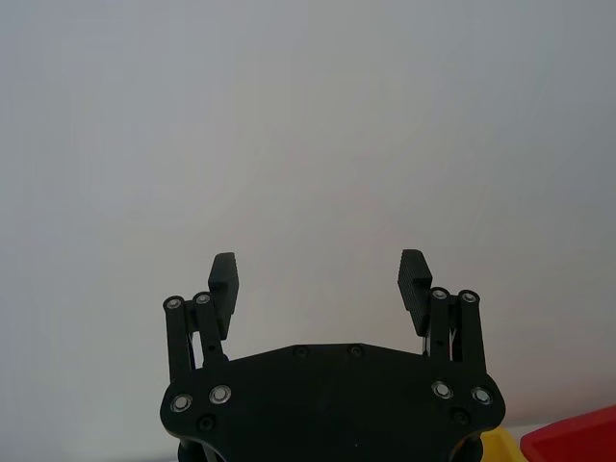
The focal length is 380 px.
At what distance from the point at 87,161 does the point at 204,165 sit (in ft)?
0.363

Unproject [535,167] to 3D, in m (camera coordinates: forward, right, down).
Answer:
(0.383, 0.233, -0.066)

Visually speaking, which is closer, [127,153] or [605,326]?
[127,153]

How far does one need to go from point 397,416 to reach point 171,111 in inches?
13.17

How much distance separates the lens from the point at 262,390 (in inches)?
4.06

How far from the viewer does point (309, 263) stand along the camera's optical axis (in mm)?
387

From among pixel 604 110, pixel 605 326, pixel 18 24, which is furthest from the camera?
pixel 605 326

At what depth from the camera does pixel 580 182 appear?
15.35 inches

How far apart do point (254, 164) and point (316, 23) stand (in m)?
0.138

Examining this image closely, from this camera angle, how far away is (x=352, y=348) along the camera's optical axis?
116mm

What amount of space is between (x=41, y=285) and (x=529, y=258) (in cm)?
50.8

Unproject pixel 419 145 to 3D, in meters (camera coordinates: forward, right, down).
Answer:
(0.369, 0.109, -0.085)

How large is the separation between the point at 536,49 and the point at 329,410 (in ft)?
1.304

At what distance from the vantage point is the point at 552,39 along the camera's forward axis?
1.156ft

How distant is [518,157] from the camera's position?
0.379 m

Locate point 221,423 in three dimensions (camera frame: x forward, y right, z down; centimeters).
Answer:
(9.5, -2.1, 4.8)

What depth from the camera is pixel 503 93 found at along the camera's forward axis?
1.190 feet

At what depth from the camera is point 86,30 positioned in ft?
1.082

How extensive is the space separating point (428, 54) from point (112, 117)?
0.300m

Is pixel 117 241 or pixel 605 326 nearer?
pixel 117 241

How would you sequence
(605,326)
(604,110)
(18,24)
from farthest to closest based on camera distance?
(605,326)
(604,110)
(18,24)

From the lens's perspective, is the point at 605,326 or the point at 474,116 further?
the point at 605,326

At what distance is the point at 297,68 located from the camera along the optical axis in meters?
0.346
